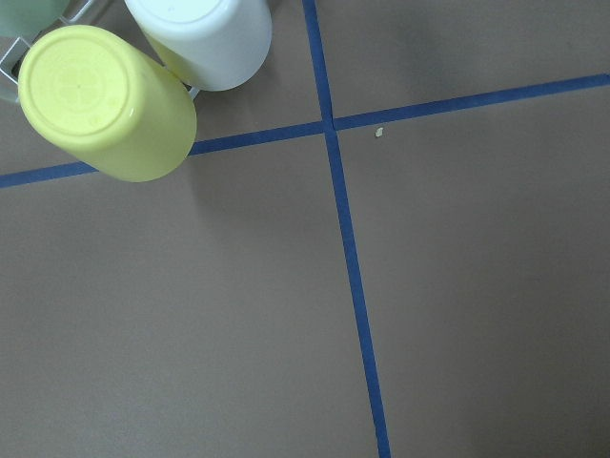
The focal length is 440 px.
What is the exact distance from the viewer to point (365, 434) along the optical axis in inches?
14.65

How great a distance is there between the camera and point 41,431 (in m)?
0.36

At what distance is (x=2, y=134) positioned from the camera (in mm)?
353

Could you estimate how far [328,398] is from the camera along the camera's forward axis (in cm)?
37.0

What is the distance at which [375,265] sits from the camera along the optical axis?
0.37 meters

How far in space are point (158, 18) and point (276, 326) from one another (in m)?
0.24

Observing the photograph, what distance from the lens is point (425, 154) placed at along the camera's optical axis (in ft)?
1.19

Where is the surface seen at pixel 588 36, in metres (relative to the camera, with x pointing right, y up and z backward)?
(0.232, 0.160, -0.361)

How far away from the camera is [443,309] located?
1.210ft

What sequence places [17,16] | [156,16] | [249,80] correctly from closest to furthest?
[156,16]
[17,16]
[249,80]

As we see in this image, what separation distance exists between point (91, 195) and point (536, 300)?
37.5 cm

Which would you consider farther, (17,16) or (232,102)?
(232,102)

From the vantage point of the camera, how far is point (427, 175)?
0.36 metres

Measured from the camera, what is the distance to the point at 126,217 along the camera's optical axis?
1.177 feet

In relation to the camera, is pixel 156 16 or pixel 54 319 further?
pixel 54 319

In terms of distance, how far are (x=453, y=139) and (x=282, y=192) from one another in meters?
0.15

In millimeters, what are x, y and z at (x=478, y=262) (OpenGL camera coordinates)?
(144, -26, -368)

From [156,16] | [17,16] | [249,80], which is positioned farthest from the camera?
[249,80]

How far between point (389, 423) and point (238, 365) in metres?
0.14

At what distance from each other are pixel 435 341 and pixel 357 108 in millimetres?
202

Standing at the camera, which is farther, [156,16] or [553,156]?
[553,156]

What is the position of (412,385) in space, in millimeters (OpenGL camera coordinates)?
(89, -128, -371)

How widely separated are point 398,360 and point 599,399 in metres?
0.18
